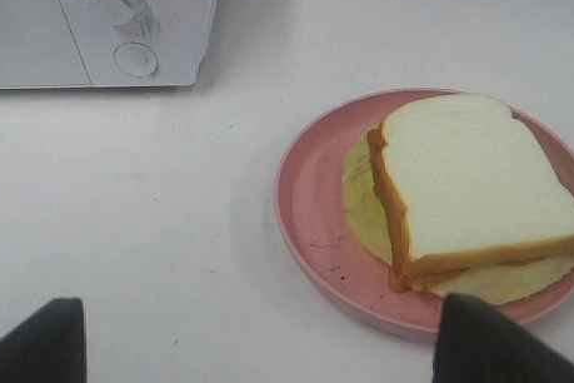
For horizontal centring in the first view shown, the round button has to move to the right.
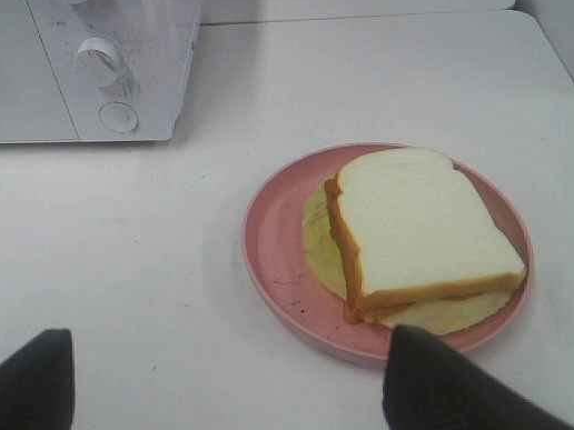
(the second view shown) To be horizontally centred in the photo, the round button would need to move right.
